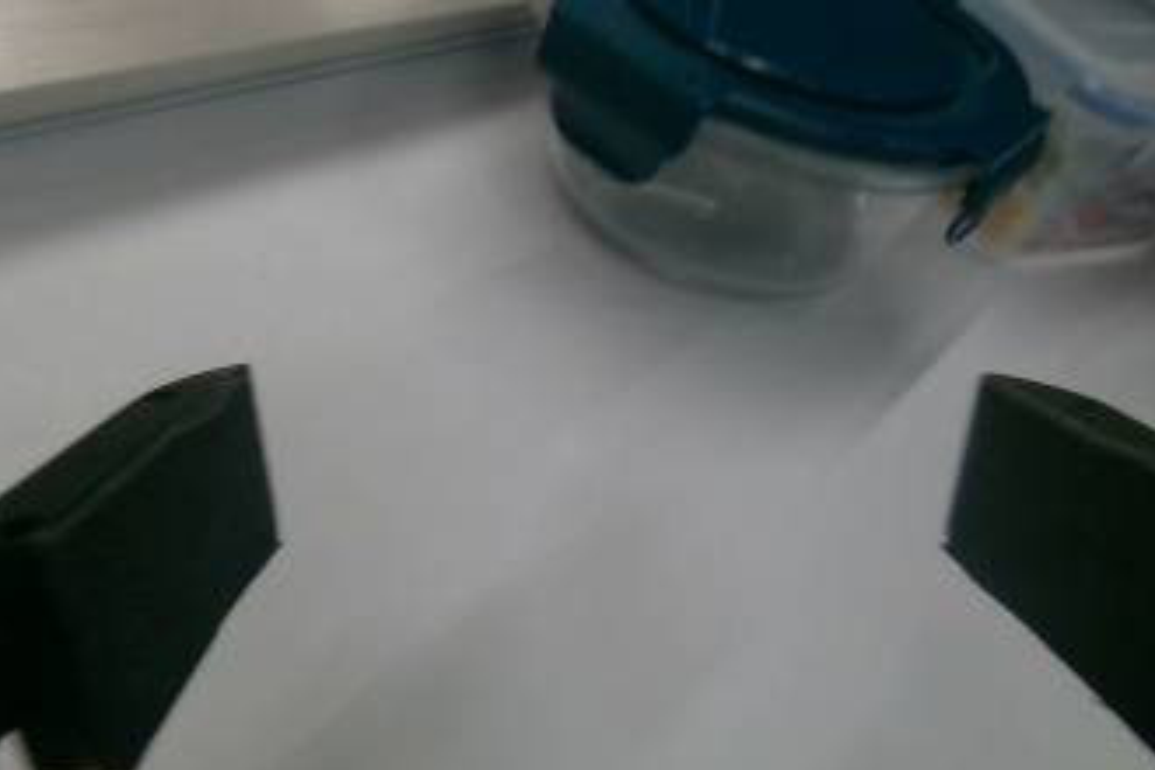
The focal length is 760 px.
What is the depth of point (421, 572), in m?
0.153
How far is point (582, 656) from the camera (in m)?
0.149
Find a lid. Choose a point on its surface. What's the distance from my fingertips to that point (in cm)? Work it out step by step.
Where the fingertips would meet: pixel (629, 463), depth ~ 11.2 cm
Lid: pixel (873, 78), depth ~ 19.1 cm
Forward = object depth - fingertip depth = 19.1 - 11.2 = 7.9 cm
Right of the fingertips ~ 7.0 cm
Down from the fingertips ~ -9.3 cm
Distance = sqrt(forward**2 + right**2 + down**2) = sqrt(7.9**2 + 7.0**2 + (-9.3)**2) = 14.1 cm
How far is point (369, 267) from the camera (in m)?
0.207
